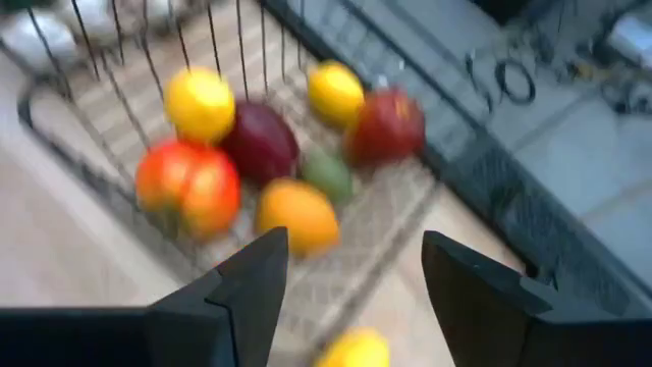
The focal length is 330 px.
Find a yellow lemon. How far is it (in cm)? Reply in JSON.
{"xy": [200, 101], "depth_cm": 22.1}
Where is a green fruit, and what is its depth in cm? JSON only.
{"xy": [324, 169], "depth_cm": 30.0}
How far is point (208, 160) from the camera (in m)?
0.24
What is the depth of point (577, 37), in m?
2.25
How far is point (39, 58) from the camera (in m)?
0.28
